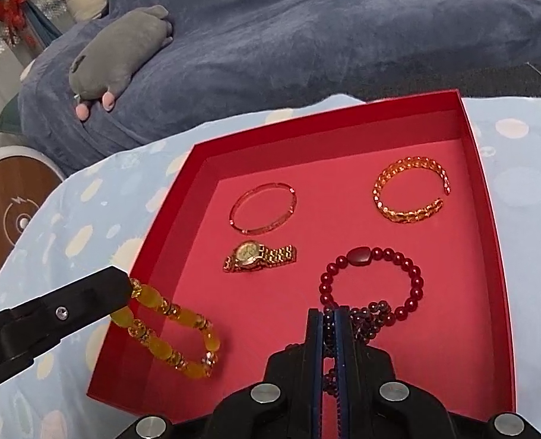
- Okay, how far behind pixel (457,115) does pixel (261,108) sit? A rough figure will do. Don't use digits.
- sixty-one centimetres
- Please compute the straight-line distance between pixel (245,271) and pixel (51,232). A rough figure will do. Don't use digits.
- forty centimetres
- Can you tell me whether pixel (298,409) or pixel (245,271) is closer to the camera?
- pixel (298,409)
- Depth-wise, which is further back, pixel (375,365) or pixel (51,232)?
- pixel (51,232)
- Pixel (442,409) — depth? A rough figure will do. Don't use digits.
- six centimetres
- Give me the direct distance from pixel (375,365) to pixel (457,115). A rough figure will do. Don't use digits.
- twenty-three centimetres
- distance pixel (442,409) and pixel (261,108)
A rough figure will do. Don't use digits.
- eighty-five centimetres
